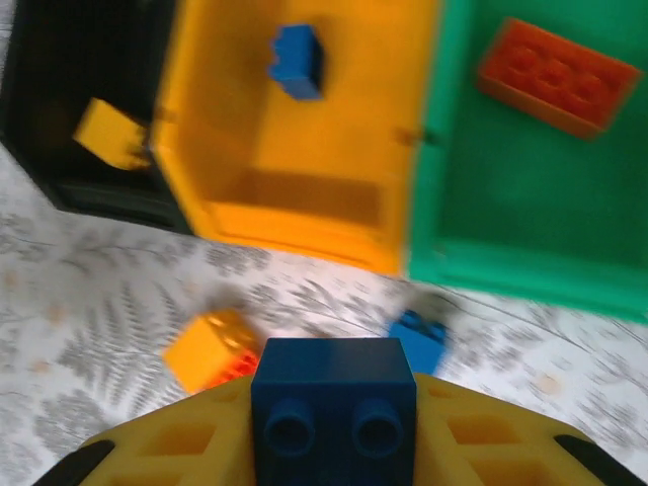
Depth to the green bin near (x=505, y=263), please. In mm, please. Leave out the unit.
170
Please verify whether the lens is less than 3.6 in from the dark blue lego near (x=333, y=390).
yes
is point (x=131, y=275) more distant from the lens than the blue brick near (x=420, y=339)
yes
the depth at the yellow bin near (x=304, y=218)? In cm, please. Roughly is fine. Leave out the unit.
20
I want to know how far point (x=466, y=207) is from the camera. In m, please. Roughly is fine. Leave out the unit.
0.22
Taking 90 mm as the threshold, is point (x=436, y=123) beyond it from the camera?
yes
